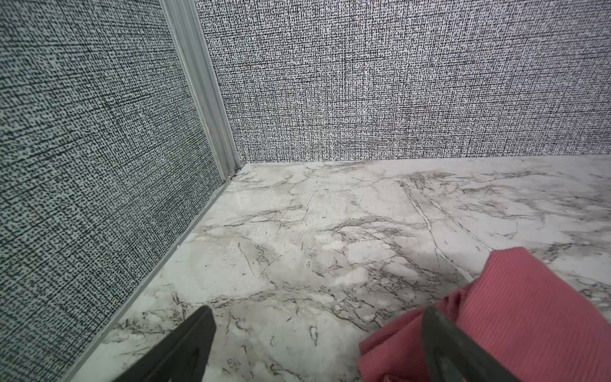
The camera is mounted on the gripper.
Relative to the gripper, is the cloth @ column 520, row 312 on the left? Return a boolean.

False

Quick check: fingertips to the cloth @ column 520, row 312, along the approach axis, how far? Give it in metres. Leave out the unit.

0.020

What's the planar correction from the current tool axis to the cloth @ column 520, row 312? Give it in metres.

0.122 right, 0.025 down

